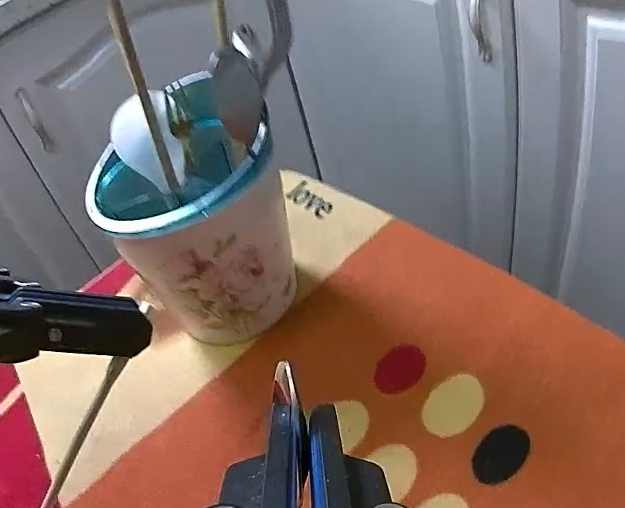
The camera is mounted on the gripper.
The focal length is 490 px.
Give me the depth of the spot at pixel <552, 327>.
approximately 11 in
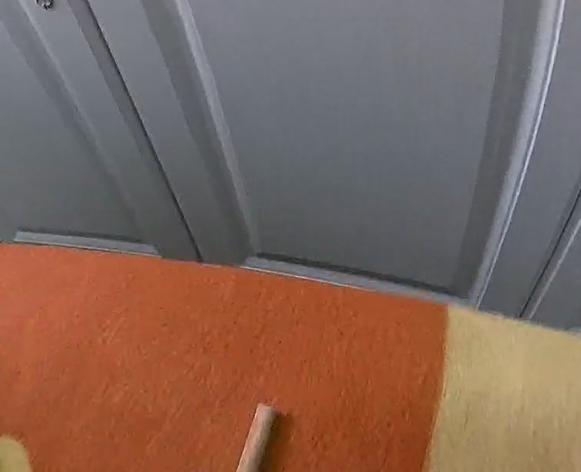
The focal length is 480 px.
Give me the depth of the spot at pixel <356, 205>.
approximately 20 in
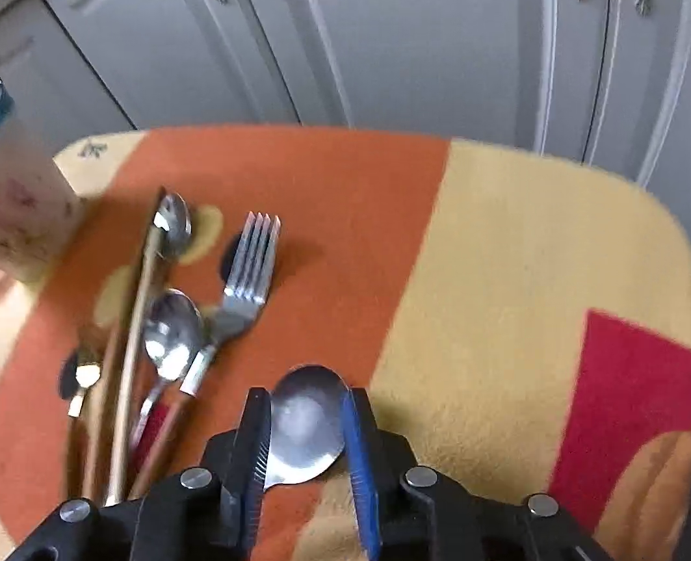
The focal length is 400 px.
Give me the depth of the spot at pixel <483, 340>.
approximately 6 in
